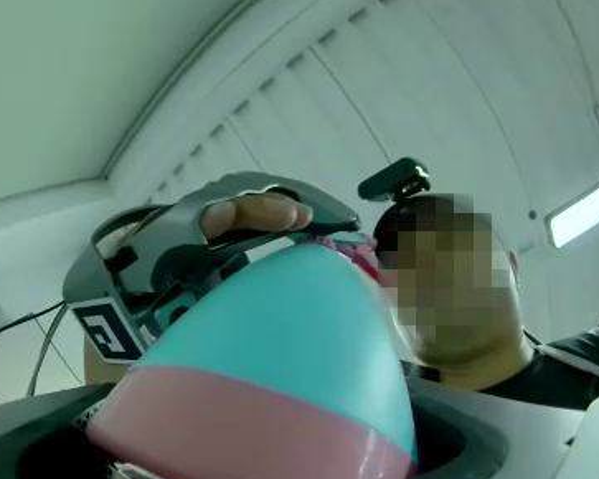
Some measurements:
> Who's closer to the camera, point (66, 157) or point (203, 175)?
point (66, 157)
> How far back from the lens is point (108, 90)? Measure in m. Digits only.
1.02
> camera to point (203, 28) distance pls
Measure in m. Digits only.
1.13
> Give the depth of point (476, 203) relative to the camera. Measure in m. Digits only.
1.52
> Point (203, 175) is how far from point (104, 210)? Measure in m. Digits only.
0.95
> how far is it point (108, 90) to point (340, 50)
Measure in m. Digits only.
1.41
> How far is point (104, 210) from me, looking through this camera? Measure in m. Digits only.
1.75
